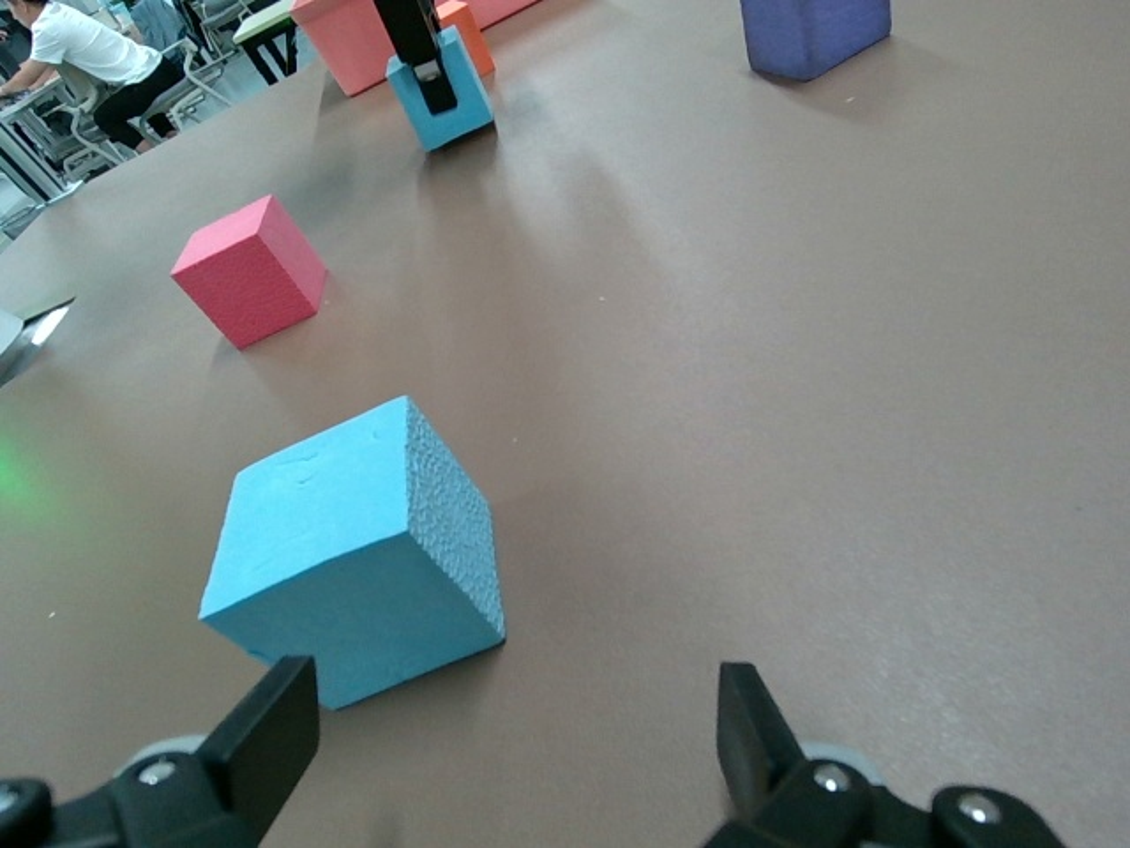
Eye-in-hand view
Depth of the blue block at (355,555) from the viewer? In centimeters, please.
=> approx. 17.2 cm
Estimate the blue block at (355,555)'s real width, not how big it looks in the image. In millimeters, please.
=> approx. 92 mm
